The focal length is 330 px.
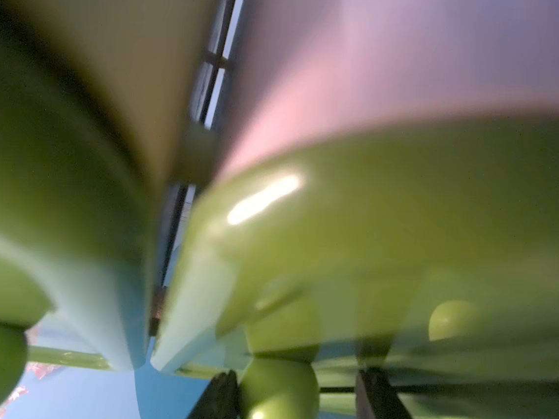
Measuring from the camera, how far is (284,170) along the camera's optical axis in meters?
0.05

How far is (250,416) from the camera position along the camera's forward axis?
91mm

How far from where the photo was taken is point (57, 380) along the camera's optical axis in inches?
26.72

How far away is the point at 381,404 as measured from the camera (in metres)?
0.09

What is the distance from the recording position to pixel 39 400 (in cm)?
65.6

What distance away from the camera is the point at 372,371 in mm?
94

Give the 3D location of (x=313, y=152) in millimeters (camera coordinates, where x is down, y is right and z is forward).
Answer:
(-7, 5, 46)

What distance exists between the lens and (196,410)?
0.271ft

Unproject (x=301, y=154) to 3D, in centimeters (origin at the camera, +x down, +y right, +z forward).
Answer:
(-0.7, 0.3, 4.6)

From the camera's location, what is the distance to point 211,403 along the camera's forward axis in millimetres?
85

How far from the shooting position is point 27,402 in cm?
64.8
